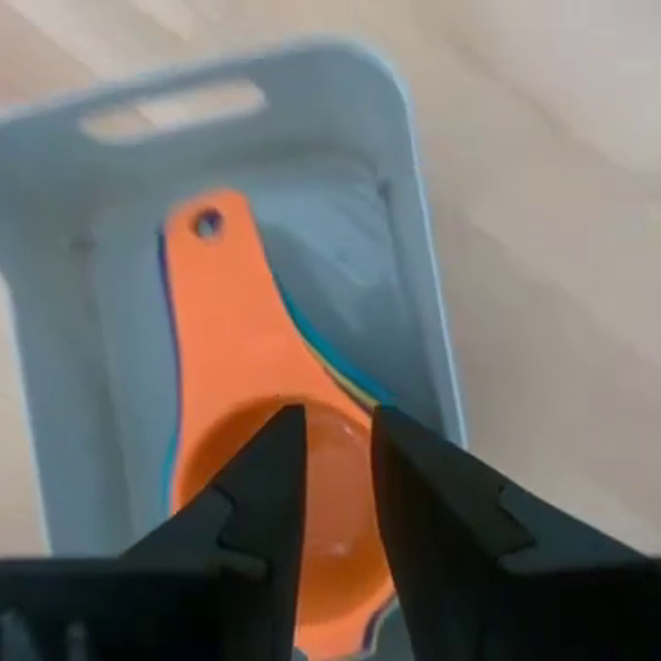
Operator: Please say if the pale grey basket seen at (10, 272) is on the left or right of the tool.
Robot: left
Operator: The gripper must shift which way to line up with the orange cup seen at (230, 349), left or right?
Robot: left
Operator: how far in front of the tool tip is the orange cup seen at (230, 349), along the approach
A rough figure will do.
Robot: 7 centimetres
